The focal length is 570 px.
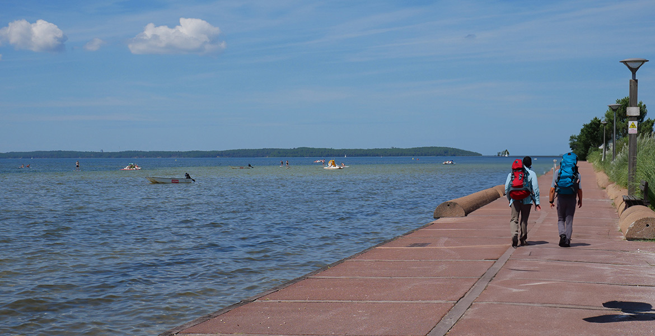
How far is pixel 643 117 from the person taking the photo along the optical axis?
72.0m

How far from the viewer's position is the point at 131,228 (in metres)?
19.6

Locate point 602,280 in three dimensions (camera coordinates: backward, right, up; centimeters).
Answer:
(-768, 371, -152)

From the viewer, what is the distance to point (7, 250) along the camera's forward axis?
48.6ft

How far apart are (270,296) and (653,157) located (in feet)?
42.1

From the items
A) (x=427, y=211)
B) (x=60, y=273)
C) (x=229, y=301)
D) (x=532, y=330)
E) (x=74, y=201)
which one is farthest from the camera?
(x=74, y=201)

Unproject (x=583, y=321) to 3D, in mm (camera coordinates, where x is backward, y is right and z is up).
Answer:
(-5719, 2571, -1542)

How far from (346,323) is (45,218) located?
20.9 meters

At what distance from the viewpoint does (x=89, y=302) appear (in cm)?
935

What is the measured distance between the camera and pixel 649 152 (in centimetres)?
1778

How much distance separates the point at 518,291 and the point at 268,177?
207 feet

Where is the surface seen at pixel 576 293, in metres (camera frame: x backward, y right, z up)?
(-6.97, 3.05, -1.53)

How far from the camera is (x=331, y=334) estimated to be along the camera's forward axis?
5668 mm

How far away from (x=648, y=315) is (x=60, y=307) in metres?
8.26

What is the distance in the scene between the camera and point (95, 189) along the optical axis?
46.8 metres

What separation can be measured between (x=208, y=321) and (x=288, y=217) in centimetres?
1583

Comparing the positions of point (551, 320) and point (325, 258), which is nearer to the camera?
point (551, 320)

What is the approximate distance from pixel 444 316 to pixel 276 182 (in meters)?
48.6

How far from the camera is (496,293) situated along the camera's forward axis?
703 cm

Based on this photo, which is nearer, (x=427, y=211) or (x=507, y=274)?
(x=507, y=274)

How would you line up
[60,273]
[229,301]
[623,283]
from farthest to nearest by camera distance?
[60,273], [229,301], [623,283]

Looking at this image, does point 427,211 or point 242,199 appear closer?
point 427,211

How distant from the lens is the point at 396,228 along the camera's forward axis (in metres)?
17.8
